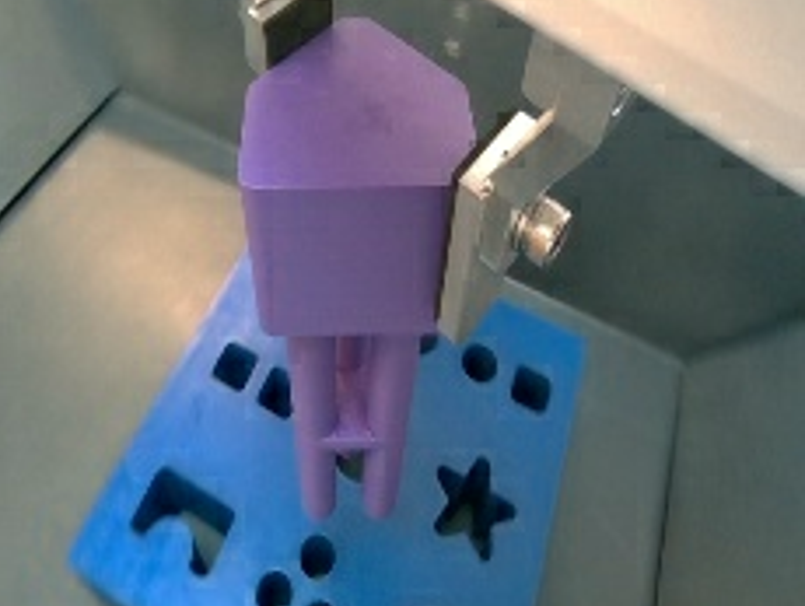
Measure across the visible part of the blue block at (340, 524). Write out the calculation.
True span: about 23.5 cm
Endpoints: (111, 480), (540, 564)
Apparent span = sqrt((540 - 111)^2 + (564 - 480)^2) = 437 px
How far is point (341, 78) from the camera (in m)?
0.140
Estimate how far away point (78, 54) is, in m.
0.505
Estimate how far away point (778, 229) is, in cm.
32.2
